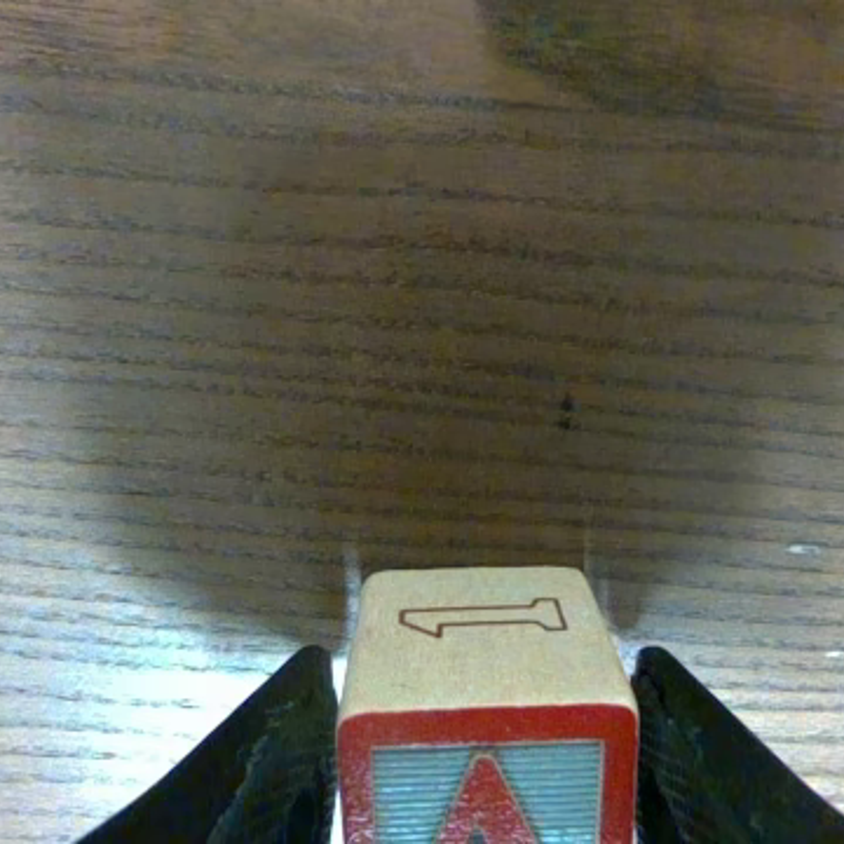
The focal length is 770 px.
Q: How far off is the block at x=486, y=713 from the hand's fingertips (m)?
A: Around 0.025 m to the block at x=486, y=713.
